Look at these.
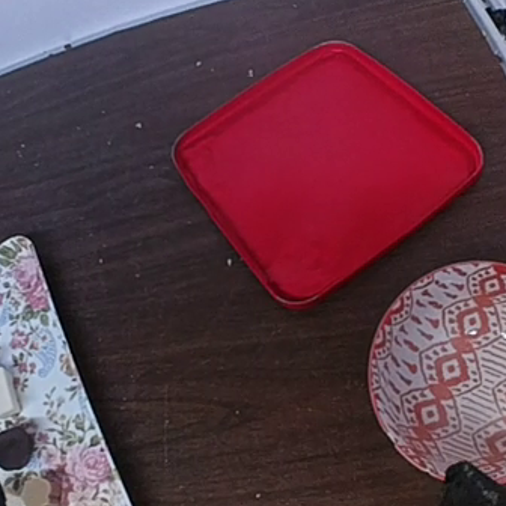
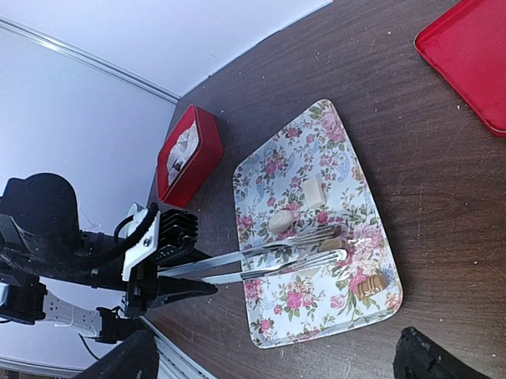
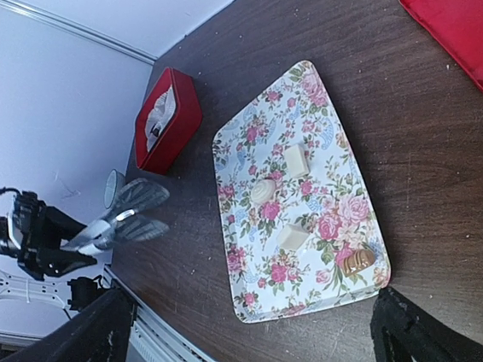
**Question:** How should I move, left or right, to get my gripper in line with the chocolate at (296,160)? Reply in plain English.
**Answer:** With respect to the fingers, the chocolate at (296,160) is located on the right.

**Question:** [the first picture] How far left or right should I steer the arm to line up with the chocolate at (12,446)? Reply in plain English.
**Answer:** The horizontal offset in the image from the tool tip to the chocolate at (12,446) is 142 mm left.

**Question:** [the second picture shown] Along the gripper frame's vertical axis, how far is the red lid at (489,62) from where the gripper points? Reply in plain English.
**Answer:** In the gripper frame, the vertical correction needed to align with the red lid at (489,62) is 136 mm up.

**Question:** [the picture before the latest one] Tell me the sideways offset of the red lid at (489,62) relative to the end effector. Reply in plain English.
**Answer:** Lining my fingers up with the red lid at (489,62) takes a sideways move of 238 mm right.

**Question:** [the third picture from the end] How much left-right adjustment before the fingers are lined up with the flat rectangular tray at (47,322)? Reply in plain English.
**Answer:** To line the gripper up with the flat rectangular tray at (47,322), it needs to move 132 mm left.

